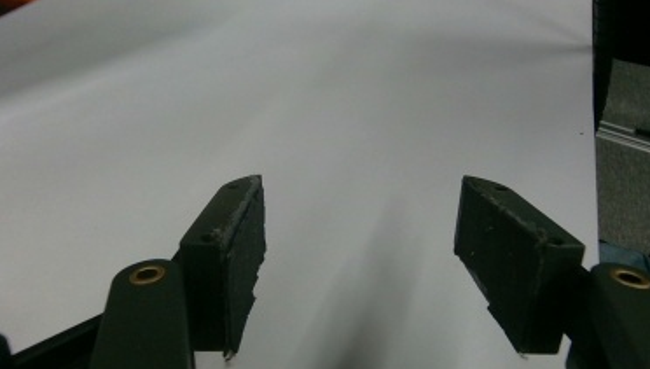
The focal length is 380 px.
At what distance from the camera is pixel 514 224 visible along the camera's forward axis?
78 mm

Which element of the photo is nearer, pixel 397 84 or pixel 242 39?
pixel 397 84

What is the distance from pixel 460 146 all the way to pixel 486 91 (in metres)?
0.055

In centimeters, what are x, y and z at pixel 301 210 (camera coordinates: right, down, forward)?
(-1.1, 1.2, 17.2)

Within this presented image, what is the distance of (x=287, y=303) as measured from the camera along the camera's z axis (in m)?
0.145

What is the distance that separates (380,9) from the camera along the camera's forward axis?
0.288m

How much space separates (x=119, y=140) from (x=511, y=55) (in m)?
0.251

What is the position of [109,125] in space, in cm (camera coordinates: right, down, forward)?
(-11.4, -3.1, 19.9)

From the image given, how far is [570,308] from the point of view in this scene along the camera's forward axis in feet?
0.234

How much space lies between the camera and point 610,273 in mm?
67

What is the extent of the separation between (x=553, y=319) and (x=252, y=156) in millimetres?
148

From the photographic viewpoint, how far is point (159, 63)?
0.234 metres

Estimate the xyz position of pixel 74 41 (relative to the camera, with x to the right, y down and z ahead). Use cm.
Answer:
(-16.3, -9.3, 24.4)

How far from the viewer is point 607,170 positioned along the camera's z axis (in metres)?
1.036

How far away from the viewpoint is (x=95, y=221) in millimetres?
164

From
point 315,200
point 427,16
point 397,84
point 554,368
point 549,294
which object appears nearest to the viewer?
point 549,294

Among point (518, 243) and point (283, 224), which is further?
point (283, 224)

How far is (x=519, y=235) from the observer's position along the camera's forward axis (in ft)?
0.250

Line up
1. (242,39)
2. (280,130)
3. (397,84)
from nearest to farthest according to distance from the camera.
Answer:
1. (280,130)
2. (397,84)
3. (242,39)

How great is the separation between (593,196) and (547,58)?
0.121 metres

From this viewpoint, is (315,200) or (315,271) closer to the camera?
(315,271)

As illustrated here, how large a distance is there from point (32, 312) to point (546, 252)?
0.167 metres

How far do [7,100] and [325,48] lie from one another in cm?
18.6
